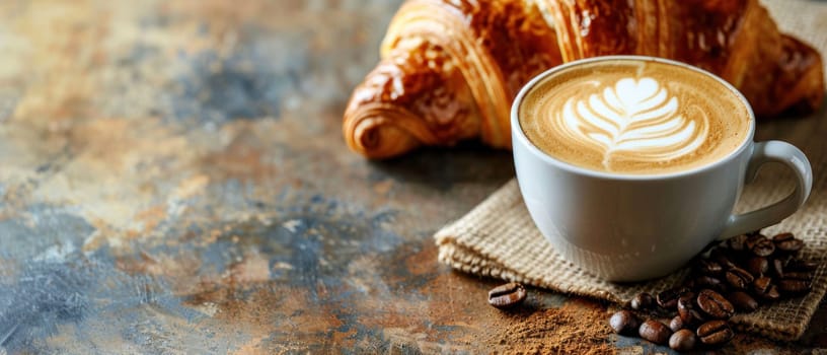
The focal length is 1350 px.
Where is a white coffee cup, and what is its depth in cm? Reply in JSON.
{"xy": [647, 202], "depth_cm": 52.3}
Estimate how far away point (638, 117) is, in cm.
55.2
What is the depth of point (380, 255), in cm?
60.6
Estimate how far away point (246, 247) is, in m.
0.61
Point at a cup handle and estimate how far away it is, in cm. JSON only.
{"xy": [779, 206], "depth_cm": 55.2}
